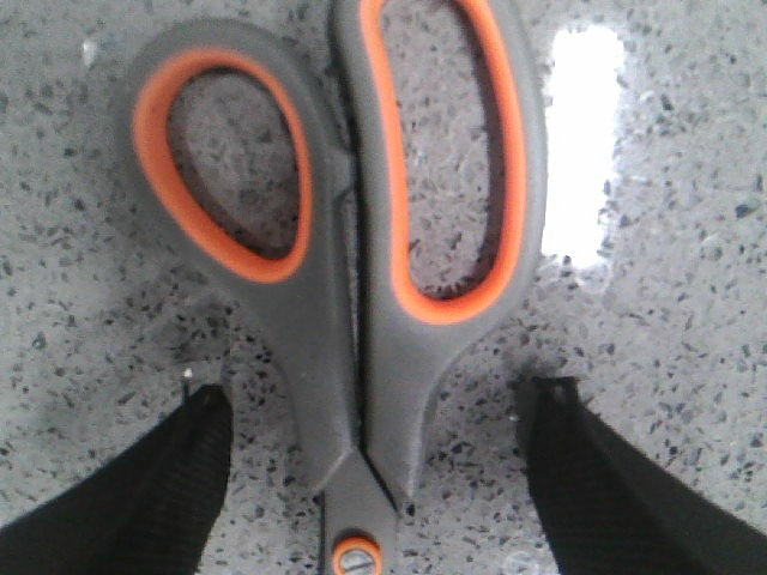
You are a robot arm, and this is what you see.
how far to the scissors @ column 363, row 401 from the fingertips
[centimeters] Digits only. 0.7
